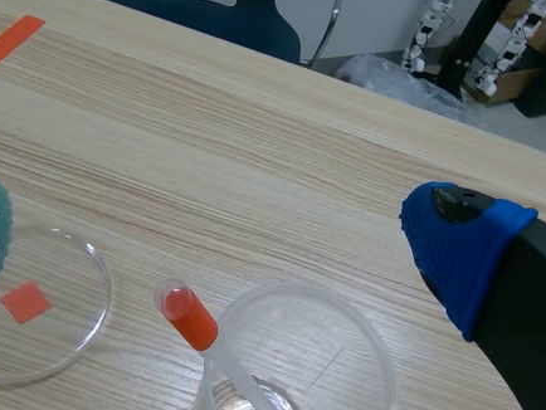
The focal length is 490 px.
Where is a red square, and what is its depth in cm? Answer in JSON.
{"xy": [24, 302], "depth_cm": 27.0}
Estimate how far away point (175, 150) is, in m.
0.370
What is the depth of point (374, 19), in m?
1.661
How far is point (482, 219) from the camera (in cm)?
9.0
